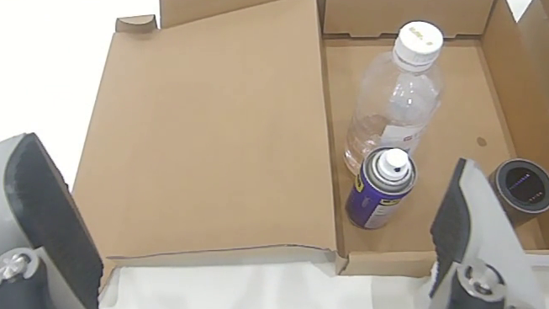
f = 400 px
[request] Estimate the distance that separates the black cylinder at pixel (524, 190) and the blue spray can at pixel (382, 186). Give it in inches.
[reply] approx 6 in
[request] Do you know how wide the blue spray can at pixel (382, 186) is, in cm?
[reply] That'd be about 4 cm.
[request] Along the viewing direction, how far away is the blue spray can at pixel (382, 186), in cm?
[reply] Somewhere near 32 cm.
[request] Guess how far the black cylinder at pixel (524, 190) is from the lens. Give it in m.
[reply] The depth is 0.35 m.
